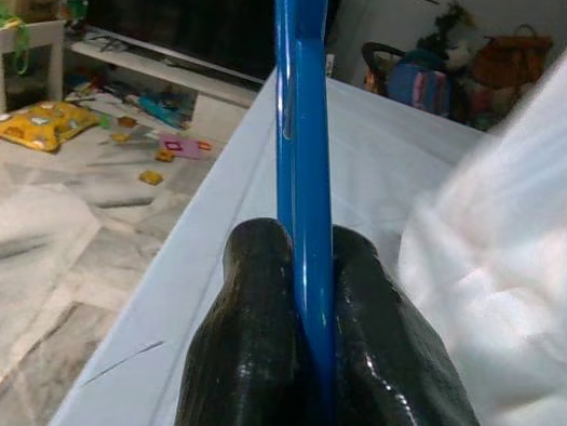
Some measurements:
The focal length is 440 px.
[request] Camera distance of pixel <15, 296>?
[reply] That's 1047mm.
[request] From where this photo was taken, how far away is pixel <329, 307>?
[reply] 70mm, roughly.
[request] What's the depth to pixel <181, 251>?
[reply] That's 233mm.
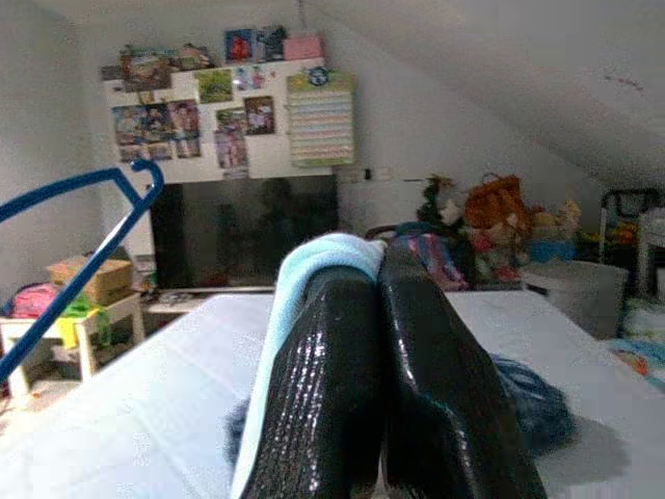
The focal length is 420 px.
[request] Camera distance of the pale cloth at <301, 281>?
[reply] That's 88mm.
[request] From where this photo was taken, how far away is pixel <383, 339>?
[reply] 69mm, roughly.
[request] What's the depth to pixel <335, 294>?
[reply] That's 70mm.
